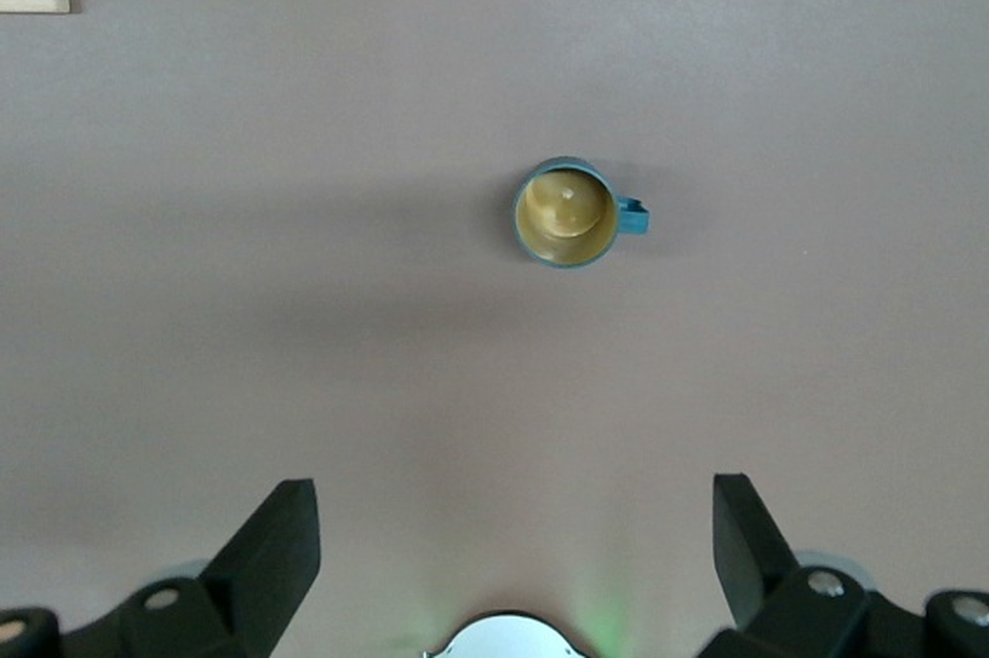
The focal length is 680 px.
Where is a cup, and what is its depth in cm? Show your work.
Position in the image: (569, 214)
Edge pixels: (523, 182), (609, 247)
Apparent size = sqrt((609 - 523)^2 + (247 - 182)^2) = 108 px
Actual size ≈ 9.7 cm
Depth = focal length * actual size / apparent size = 680 * 9.7 / 108 = 61.1 cm
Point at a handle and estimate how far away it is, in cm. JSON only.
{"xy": [631, 214], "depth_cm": 56.8}
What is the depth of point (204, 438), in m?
0.66
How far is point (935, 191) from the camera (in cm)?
59.4
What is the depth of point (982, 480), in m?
0.65
